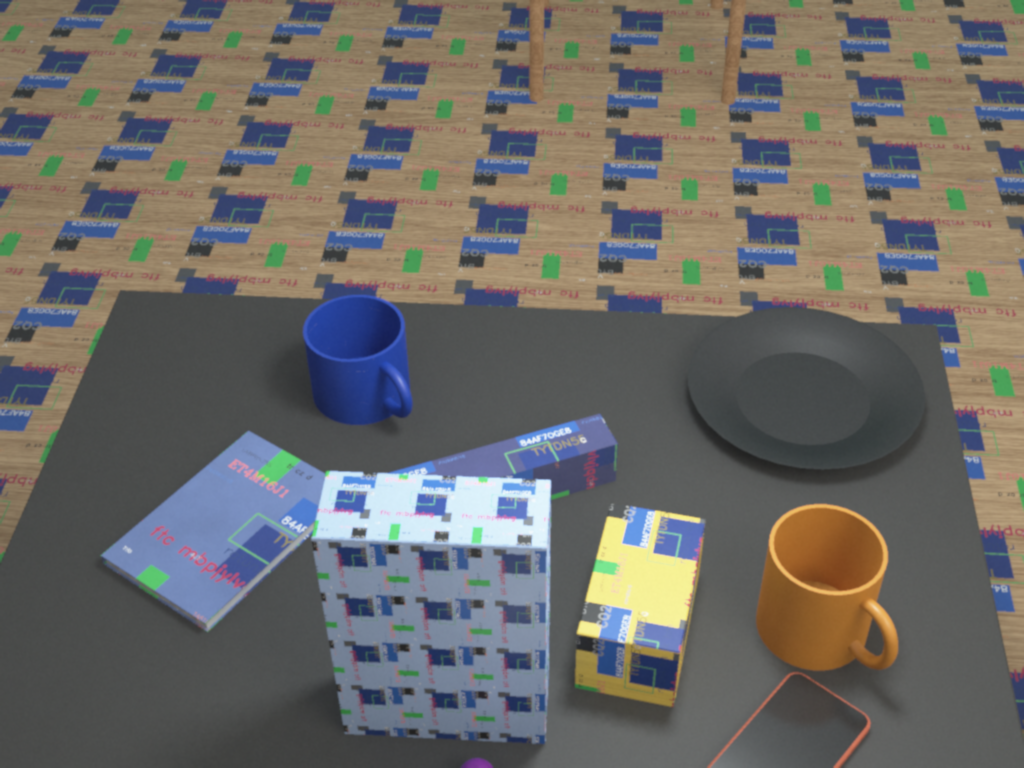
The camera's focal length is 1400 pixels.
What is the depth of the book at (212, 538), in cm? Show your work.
True size ≈ 17.3 cm
Edge pixels: (152, 595), (297, 459)
Size in the image = sqrt((297 - 152)^2 + (595 - 459)^2) = 199 px
Distance = focal length * true size / size in the image = 1400 * 17.3 / 199 = 121.7 cm
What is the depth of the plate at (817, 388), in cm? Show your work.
True size ≈ 20.8 cm
Edge pixels: (689, 388), (923, 388)
Size in the image = 923 - 689 = 234 px
Distance = focal length * true size / size in the image = 1400 * 20.8 / 234 = 124.4 cm
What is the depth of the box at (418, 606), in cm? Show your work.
True size ≈ 14.7 cm
Edge pixels: (322, 603), (548, 612)
Size in the image = sqrt((548 - 322)^2 + (612 - 603)^2) = 226 px
Distance = focal length * true size / size in the image = 1400 * 14.7 / 226 = 91.1 cm
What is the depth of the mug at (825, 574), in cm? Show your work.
True size ≈ 12.2 cm
Edge pixels: (824, 505), (827, 669)
Size in the image = sqrt((827 - 824)^2 + (669 - 505)^2) = 164 px
Distance = focal length * true size / size in the image = 1400 * 12.2 / 164 = 104.1 cm
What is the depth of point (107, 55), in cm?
293.2
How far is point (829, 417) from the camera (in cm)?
124.2
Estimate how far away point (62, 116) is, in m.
2.766
